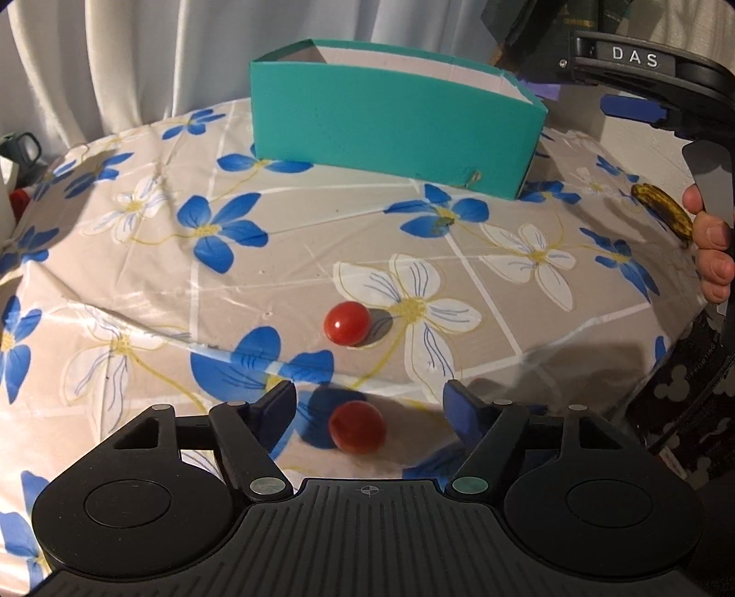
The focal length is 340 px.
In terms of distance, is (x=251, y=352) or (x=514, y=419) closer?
(x=514, y=419)

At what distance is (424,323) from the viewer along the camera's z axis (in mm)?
216

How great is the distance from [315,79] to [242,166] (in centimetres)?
11.9

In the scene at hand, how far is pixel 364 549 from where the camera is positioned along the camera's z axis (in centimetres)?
4.6

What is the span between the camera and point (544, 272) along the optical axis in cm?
26.3

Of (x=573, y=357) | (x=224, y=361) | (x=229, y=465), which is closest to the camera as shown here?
(x=229, y=465)

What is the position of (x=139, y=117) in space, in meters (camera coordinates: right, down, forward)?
(-0.358, -0.291, 0.392)

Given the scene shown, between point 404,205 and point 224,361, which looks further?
point 404,205

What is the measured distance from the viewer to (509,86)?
1.176ft

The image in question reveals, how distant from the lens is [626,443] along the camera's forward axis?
0.210ft

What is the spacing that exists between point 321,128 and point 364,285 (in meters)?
0.18

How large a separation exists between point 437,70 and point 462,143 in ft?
0.69

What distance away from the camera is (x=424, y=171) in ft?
1.05

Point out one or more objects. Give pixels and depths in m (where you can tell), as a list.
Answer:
- teal box (391, 124): 0.288 m
- spotted banana (664, 211)

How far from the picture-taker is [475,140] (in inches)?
11.24

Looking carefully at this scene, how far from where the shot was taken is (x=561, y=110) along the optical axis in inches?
23.50

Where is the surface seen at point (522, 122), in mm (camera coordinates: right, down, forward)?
(143, -166, 261)

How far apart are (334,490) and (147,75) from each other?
57.5 cm
